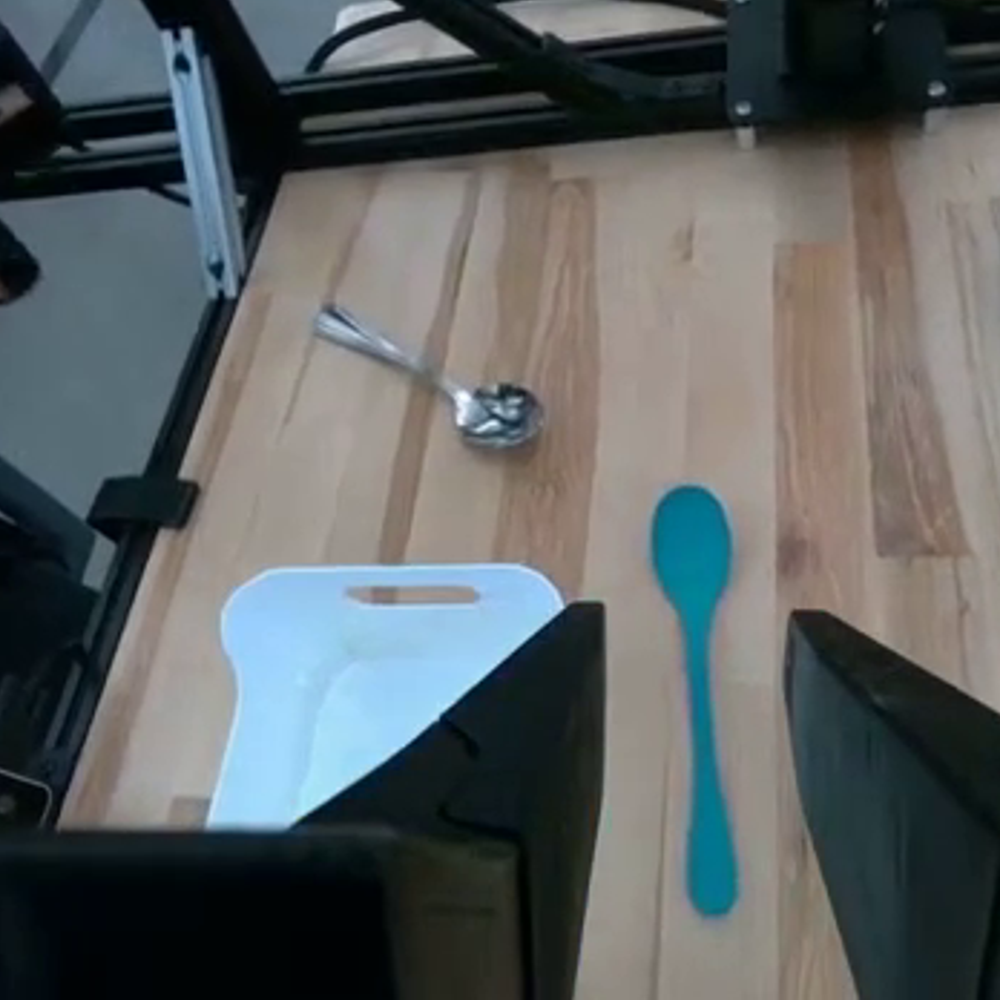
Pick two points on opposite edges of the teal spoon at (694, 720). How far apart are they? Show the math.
Actual span ≈ 17.6 cm
Endpoints: (691, 486), (698, 912)
Apparent span = √((698 - 691)² + (912 - 486)²) = 426 px
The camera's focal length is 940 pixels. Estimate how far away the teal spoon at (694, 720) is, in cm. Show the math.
Depth = focal length · actual span / apparent span = 940 · 17.6 / 426 = 38.8 cm
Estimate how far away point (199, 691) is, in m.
0.44
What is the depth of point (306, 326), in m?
0.55
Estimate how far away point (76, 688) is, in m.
0.45
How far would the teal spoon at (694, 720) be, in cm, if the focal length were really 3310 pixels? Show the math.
Depth = focal length · actual span / apparent span = 3310 · 17.6 / 426 = 136.8 cm
